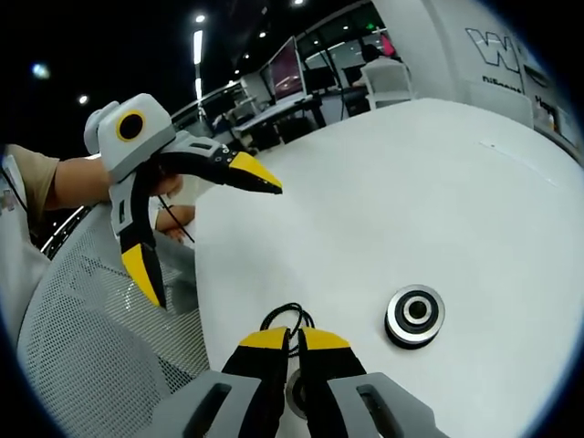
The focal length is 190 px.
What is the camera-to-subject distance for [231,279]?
0.682 feet

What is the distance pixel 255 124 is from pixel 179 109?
492.0 centimetres

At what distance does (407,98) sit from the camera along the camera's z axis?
3.872 ft

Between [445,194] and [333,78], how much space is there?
113.59 inches

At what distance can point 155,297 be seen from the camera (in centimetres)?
9.0

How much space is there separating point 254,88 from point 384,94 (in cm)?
387.5

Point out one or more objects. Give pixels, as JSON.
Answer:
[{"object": "thin black rubber rings", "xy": [289, 316]}]

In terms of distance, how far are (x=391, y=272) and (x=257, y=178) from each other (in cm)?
13.3

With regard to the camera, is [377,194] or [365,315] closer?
[365,315]

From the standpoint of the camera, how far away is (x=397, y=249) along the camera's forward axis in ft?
0.521

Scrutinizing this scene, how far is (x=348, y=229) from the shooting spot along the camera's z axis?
0.658 feet

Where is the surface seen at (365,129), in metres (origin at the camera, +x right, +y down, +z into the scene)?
(0.188, -0.272, 0.434)

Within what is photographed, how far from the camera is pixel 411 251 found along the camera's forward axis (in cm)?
15.2

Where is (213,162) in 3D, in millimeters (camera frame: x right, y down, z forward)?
(-67, -56, 141)

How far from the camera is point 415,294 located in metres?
0.106

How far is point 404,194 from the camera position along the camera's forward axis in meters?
0.207

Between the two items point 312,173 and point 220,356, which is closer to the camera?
point 220,356

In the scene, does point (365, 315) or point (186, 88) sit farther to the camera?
point (186, 88)
